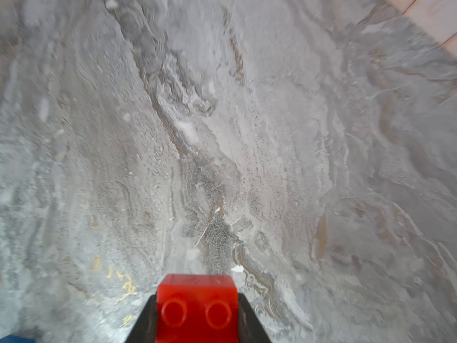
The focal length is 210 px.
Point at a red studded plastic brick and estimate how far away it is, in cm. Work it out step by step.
Location: (196, 300)
Opposite edges: (157, 326), (237, 326)
Apparent size = 237 - 157 = 80 px
Real size ≈ 2.9 cm
Distance from the camera = focal length * real size / apparent size = 210 * 2.9 / 80 = 7.6 cm
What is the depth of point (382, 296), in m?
0.215
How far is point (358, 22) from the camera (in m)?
0.286
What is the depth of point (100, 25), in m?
0.303
